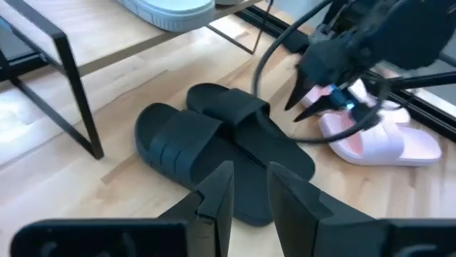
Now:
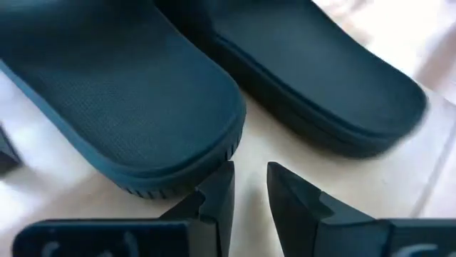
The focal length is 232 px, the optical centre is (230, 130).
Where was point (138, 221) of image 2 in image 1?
on the gripper
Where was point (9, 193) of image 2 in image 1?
[90, 163]
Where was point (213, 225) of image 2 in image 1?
on the gripper
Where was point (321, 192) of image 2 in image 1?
on the gripper
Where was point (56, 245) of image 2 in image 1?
on the gripper
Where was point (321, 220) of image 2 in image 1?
on the gripper
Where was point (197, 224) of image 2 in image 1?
on the gripper
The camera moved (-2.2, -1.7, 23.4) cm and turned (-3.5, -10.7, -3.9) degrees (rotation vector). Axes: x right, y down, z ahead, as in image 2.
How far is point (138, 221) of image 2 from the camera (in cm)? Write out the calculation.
In image 1: it moves with the camera, so can't triangulate
Depth by eye ≈ 3.5 cm
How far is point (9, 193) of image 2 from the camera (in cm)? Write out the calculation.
In image 1: (90, 163)
Lens distortion: small
Corrected for the turn = (90, 163) rotated by (3.5, 10.7, 3.9) degrees = (143, 139)
Disparity in x = 143 − 9 = 134 px
Pixels from centre = 143 − 230 = -87 px
Depth = (focal length × move right − pixels from centre × move ahead) ÷ disparity = (232 × (-2.2) − (-87) × 23.4) ÷ 134 = (-510.4 − (-2035.8)) ÷ 134 = 1525.4 ÷ 134 = 11.4 cm
